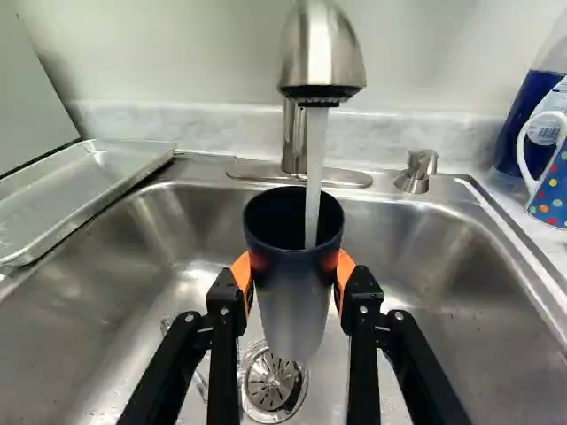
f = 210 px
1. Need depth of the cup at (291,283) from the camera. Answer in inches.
5.2 in
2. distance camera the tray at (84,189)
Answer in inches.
13.8 in
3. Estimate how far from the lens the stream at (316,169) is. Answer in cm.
14.0 cm
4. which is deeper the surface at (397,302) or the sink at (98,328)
The surface at (397,302)
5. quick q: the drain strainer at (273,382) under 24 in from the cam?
Yes
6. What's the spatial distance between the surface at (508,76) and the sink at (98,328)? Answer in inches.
29.4 in
